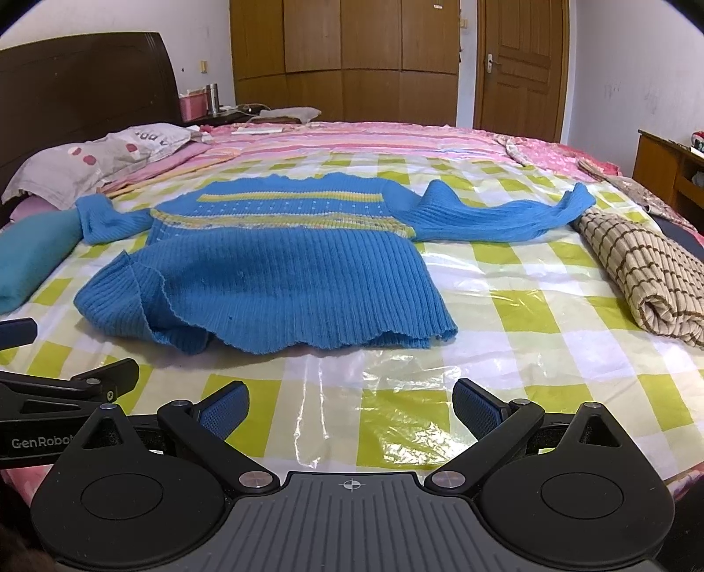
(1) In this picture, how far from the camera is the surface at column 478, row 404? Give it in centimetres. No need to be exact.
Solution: About 10 centimetres.
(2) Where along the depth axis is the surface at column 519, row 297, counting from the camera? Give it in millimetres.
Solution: About 273 millimetres.
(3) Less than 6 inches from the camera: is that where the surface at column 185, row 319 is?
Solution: No.
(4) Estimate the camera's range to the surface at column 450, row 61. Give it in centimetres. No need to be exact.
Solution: About 177 centimetres.
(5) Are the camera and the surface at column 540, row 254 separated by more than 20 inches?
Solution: No.
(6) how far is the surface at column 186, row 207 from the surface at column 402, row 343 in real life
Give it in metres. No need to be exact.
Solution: About 0.38 metres.
